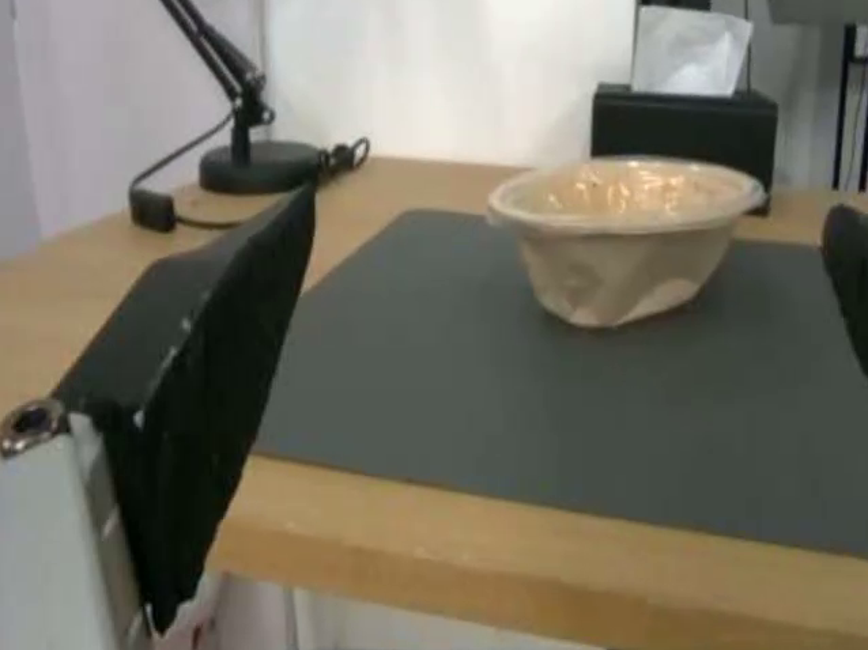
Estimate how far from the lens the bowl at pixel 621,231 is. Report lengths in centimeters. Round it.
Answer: 41 centimeters.
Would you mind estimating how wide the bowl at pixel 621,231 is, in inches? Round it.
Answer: 6 inches.
